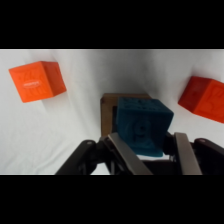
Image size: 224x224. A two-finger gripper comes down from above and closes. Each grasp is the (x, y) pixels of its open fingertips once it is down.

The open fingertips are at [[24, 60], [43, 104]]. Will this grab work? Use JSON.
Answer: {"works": true}

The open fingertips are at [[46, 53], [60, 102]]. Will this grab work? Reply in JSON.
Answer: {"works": true}

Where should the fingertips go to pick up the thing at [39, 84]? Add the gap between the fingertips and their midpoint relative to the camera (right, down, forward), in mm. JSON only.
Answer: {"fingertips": [[25, 58], [58, 102]], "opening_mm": 87, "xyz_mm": [-121, -56, 211]}

